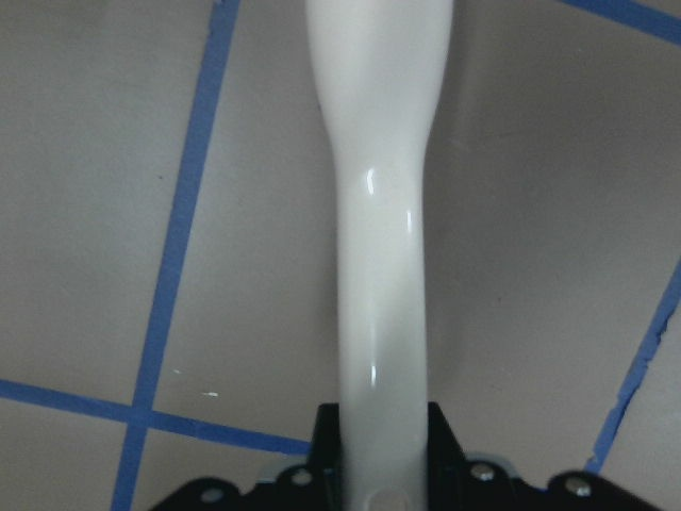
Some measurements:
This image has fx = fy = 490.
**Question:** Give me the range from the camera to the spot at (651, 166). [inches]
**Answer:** 8.9

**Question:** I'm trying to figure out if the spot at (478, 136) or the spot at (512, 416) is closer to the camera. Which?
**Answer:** spot at (478, 136)

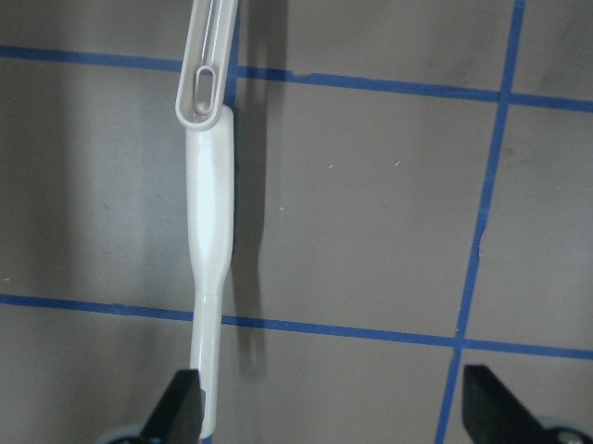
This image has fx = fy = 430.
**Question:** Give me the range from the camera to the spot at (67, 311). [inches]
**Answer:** 16.9

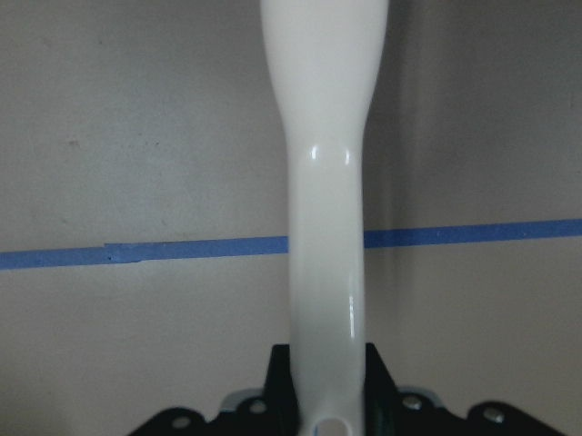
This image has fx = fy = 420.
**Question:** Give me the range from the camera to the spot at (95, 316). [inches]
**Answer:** 9.1

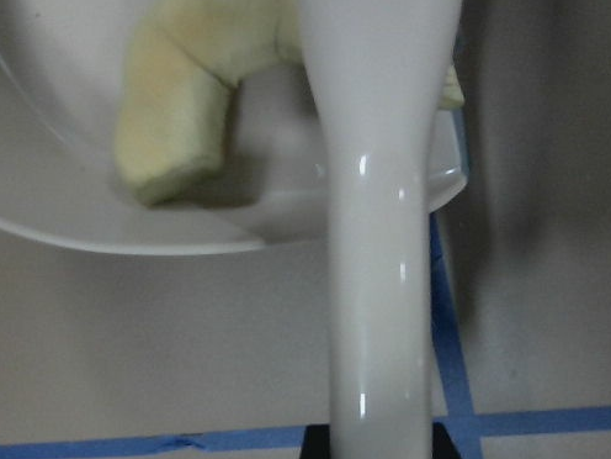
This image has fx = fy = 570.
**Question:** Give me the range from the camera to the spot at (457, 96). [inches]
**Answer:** 7.0

